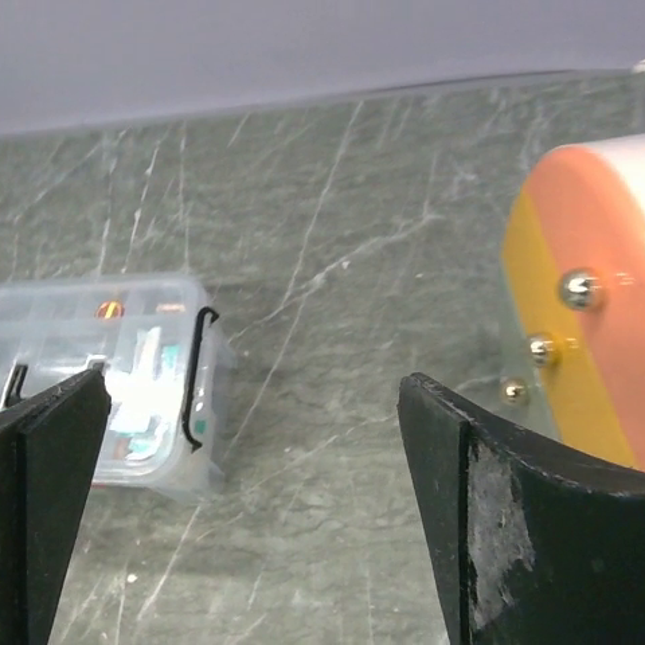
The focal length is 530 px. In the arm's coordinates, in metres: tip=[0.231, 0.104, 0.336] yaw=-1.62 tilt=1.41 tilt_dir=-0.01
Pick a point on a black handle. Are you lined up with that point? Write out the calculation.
Black handle: pixel (206, 312)
Where the gripper would land, going straight down: (358, 535)
Gap right in the image ≈ -0.097 m
Gap up in the image ≈ 0.149 m
Image right, in the arm's axes = (cos(yaw), sin(yaw)) = (cos(-1.62), sin(-1.62)) = (-0.049, -0.999)
Image up, in the arm's axes = (-sin(yaw), cos(yaw)) = (0.999, -0.049)
Move = gap right × image right + gap up × image up = -0.097 × (-0.049, -0.999) + 0.149 × (0.999, -0.049) = (0.154, 0.090) m
New position = tip + move = (0.231, 0.104) + (0.154, 0.090) = (0.385, 0.194) m
Length of the move = √(0.154² + 0.090²) = 0.178 m
Lined up (within 0.02 m)? 0.178 ≥ 0.02, so no
